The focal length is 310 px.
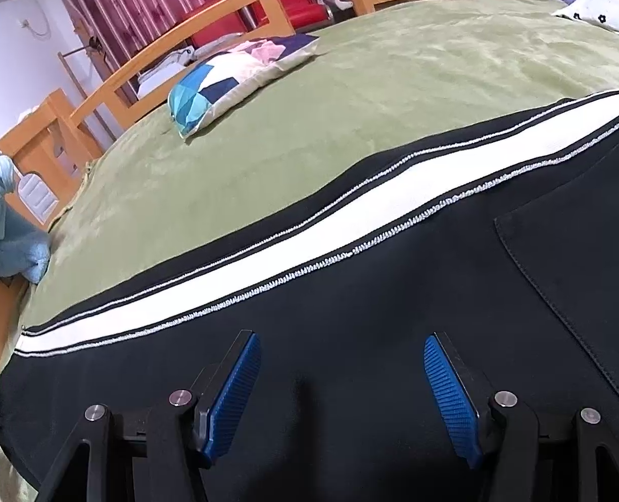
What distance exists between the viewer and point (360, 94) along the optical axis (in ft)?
1.284

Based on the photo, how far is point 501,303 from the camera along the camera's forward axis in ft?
0.431

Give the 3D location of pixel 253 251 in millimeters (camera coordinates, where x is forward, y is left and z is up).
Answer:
(217, 39, 0)

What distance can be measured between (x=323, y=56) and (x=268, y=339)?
2.147ft

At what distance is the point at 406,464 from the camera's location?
10.7cm

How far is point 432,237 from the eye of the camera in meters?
0.166

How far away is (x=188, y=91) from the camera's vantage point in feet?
1.824

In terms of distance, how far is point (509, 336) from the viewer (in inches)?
4.75

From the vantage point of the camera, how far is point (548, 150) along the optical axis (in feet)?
0.515

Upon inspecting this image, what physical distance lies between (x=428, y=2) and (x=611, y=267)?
103.7 centimetres

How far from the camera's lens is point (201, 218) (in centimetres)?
33.3

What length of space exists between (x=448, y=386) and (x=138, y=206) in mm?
520

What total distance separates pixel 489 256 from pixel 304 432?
133 millimetres

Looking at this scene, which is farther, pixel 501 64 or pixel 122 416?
pixel 501 64

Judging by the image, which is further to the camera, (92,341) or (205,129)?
(205,129)

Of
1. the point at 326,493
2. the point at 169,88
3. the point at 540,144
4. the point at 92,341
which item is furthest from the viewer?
the point at 169,88

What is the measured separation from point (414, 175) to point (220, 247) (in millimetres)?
149

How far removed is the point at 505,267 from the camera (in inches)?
5.51

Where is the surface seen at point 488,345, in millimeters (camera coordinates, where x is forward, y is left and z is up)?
(124, -82, -44)

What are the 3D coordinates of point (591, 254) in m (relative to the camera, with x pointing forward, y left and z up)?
(0.117, -0.150, -0.001)

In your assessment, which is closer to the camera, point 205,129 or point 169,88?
point 205,129

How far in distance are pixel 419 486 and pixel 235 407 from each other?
0.283ft

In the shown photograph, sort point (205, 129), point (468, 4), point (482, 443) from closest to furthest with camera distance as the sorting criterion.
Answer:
1. point (482, 443)
2. point (205, 129)
3. point (468, 4)
